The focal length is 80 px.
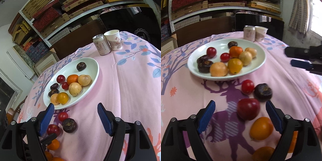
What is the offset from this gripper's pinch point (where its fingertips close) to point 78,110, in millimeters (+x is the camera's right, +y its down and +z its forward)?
(0, 42, 79)

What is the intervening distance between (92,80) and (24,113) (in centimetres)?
44.9

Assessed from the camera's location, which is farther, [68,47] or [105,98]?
[68,47]

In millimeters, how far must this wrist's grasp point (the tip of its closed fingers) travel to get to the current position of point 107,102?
89

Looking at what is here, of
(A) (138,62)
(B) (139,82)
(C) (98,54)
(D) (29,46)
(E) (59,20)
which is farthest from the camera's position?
(D) (29,46)

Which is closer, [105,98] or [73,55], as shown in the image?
[105,98]

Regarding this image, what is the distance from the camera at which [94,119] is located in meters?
0.16

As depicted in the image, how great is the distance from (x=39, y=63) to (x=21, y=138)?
58.65 inches

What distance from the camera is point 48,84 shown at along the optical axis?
354 millimetres

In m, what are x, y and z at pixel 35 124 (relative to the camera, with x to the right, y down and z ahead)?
(-0.048, 0.047, 0.061)

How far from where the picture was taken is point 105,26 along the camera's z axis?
2.482 feet

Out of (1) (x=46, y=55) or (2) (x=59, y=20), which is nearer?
(2) (x=59, y=20)

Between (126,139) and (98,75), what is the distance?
0.21 meters

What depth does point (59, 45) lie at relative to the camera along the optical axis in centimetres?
110.8

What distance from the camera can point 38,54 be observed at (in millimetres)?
1338

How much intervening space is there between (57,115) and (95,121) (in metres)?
0.14

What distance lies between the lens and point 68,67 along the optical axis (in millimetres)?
389

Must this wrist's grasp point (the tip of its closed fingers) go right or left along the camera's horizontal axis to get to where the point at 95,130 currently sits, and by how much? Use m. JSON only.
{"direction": "right", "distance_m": 0.042}

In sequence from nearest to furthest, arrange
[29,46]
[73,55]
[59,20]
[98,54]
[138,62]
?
1. [138,62]
2. [98,54]
3. [73,55]
4. [59,20]
5. [29,46]

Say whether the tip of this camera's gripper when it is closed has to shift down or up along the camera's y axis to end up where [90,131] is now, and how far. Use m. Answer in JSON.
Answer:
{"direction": "down", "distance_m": 0.072}

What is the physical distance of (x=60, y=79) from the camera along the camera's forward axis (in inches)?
12.69

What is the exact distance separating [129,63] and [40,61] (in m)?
1.43

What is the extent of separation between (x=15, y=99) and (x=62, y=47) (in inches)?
50.18

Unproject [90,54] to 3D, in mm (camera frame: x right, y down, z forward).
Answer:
(57, -144, 407)

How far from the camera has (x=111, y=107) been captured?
0.527 feet

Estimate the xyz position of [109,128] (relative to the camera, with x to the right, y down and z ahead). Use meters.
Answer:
(0.032, 0.050, 0.065)

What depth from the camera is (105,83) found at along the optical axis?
22.0 cm
